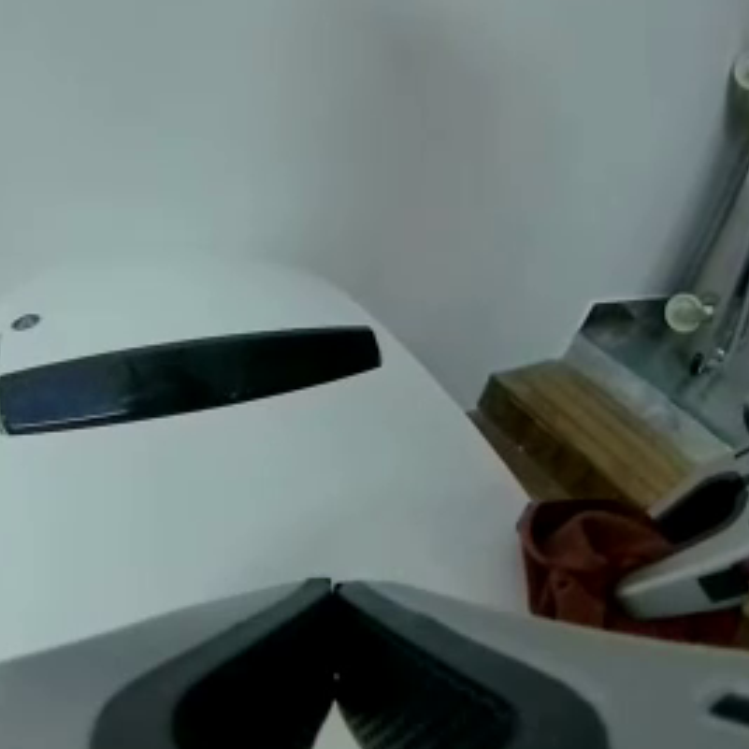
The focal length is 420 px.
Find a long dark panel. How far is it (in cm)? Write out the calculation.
Position in the image: (183, 377)
Endpoints: (181, 339), (193, 411)
Size in pixels = sqrt((193 - 181)**2 + (411 - 339)**2) = 73 px
Real size ~ 5.1 cm
Distance from the camera = focal length * real size / size in pixels = 420 * 5.1 / 73 = 29.3 cm
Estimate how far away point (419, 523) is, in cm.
26.9
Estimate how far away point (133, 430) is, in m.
0.252
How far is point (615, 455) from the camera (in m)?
0.853
